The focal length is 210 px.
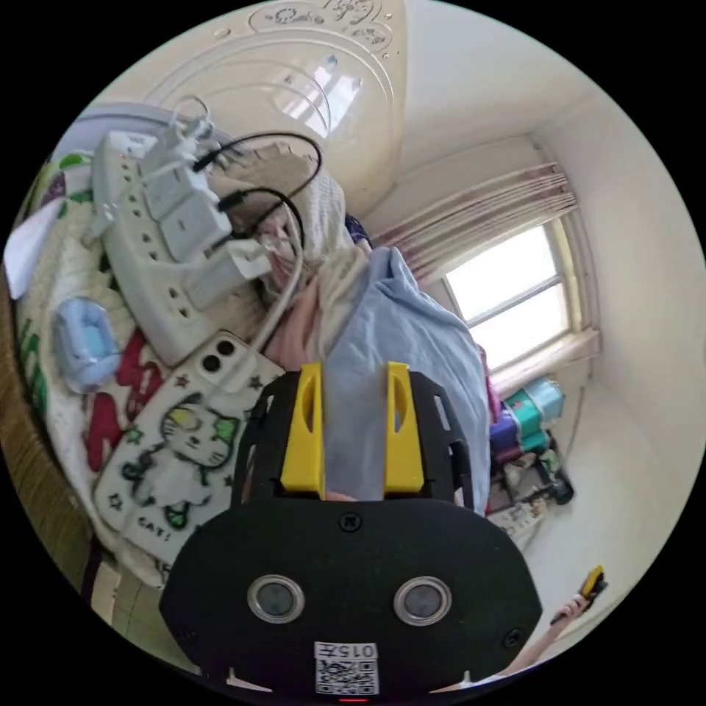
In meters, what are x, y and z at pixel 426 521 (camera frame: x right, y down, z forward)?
(0.020, 0.045, 0.045)

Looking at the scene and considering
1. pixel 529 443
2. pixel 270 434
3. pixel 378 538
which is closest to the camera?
pixel 378 538

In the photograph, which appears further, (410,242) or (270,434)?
(410,242)

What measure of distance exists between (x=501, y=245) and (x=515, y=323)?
976 mm

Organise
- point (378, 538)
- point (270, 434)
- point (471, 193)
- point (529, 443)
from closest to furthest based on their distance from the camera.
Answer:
point (378, 538), point (270, 434), point (471, 193), point (529, 443)

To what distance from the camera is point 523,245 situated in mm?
1640

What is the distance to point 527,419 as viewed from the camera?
1765 mm

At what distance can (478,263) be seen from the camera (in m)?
1.870

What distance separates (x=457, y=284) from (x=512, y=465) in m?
2.232

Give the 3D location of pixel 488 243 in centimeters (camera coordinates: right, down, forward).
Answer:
(128.6, -111.5, 155.2)

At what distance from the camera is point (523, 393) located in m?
2.013

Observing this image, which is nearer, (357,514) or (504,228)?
(357,514)

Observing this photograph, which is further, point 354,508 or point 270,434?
point 270,434

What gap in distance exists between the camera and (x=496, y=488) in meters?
2.027

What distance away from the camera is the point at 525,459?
5.895 feet

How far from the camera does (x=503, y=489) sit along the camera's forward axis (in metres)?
1.939

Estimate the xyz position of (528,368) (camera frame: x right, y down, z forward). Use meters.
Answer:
(2.152, 0.098, 2.027)

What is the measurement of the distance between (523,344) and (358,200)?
101.64 inches

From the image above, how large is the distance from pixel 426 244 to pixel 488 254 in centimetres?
78.7

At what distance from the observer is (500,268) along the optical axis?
1.844 m

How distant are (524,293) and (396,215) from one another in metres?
1.758

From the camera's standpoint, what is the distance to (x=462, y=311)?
219.5 centimetres

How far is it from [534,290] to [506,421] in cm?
159.2
